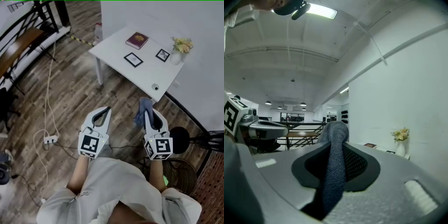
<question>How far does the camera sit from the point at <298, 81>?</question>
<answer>3.53m</answer>
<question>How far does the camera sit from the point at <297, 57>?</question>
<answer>1.89m</answer>
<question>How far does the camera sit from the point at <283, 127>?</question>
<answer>0.16m</answer>
